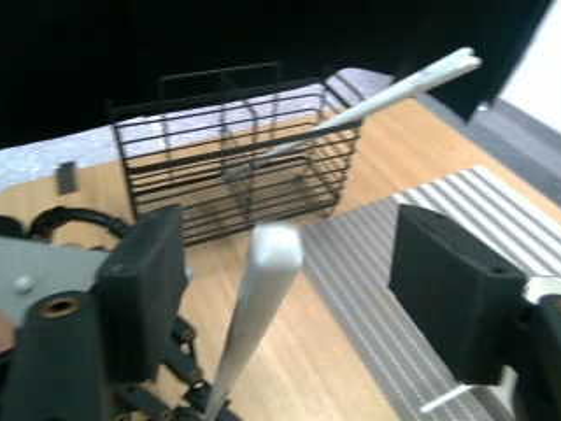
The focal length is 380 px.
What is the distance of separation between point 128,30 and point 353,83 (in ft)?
3.88

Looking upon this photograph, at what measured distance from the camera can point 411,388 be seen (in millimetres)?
306

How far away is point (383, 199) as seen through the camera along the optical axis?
45.4 cm

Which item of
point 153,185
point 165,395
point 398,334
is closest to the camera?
point 165,395

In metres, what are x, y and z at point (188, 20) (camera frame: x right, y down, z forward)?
(-0.269, -0.557, 1.094)

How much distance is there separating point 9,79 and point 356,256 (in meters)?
1.05

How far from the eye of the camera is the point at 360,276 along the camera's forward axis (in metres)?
0.38

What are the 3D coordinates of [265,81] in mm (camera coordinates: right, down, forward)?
(-56, -473, 1395)

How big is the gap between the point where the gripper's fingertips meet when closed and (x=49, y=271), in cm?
10.2

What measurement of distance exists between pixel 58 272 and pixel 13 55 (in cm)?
106.6

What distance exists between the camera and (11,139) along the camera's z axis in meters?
1.07

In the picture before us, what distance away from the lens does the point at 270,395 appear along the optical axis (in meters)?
0.29

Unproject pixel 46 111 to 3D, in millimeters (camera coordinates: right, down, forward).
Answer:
(-686, -291, 1068)

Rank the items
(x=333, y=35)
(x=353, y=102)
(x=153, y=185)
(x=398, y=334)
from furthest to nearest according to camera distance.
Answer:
(x=353, y=102), (x=333, y=35), (x=153, y=185), (x=398, y=334)

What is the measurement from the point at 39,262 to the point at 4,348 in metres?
0.07

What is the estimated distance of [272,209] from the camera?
42.2 cm

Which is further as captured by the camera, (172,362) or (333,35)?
(333,35)

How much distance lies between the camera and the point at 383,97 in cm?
30.2

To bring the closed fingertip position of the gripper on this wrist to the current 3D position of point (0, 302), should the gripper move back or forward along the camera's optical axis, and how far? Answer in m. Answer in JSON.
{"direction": "forward", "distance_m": 0.023}

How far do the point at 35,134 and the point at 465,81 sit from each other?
1.43 metres

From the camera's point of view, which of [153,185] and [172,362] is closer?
[172,362]

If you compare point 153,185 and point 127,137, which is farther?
point 127,137

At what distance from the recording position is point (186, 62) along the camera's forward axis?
3.891ft

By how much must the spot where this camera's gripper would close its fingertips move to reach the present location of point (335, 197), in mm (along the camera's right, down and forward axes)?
(56, -20, 290)

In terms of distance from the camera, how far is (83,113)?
44.51 inches

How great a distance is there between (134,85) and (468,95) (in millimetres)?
1137

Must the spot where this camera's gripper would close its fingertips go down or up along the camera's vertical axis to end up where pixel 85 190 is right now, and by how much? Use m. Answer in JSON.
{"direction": "up", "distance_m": 0.029}
